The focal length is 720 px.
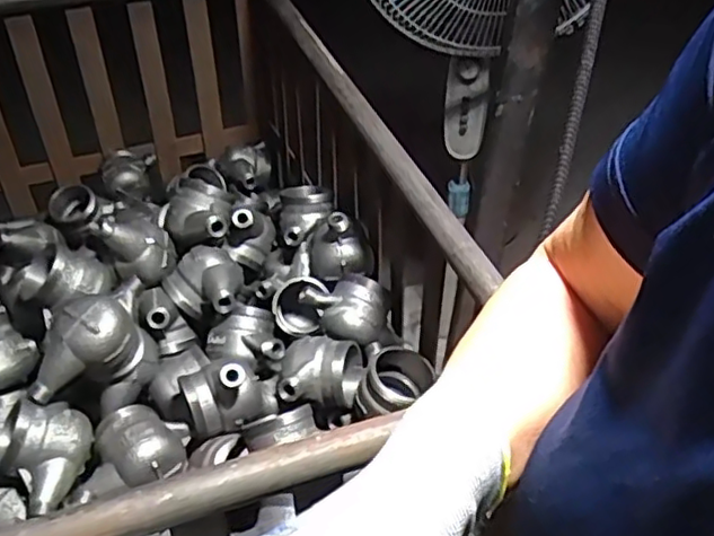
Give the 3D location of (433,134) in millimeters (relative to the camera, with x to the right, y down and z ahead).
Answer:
(255, -441, 2366)

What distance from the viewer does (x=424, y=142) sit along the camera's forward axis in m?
2.373

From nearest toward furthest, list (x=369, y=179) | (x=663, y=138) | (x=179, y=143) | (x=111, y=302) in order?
1. (x=663, y=138)
2. (x=111, y=302)
3. (x=369, y=179)
4. (x=179, y=143)

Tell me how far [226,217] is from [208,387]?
0.276 meters

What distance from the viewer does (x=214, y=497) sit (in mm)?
513

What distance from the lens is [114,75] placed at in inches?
53.28

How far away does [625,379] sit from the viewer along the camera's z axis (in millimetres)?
242

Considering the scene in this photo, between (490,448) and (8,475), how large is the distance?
683mm

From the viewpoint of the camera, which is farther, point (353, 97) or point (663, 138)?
point (353, 97)

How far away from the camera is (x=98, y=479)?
2.657 feet

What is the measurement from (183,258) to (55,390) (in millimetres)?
240

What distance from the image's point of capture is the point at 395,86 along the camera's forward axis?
88.00 inches

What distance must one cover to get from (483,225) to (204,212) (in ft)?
1.289

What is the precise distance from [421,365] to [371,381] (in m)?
0.068

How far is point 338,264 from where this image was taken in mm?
1009

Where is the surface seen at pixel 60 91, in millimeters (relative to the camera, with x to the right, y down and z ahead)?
(-535, -317, 1311)

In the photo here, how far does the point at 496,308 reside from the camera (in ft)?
1.272

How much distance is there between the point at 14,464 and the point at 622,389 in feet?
2.342

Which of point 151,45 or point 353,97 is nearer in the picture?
point 353,97

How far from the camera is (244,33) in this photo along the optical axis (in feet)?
5.553

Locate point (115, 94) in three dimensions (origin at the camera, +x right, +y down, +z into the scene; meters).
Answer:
(-0.461, -0.332, 1.384)

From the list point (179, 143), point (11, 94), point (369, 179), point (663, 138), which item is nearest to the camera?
point (663, 138)

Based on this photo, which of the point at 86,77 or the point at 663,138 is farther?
the point at 86,77
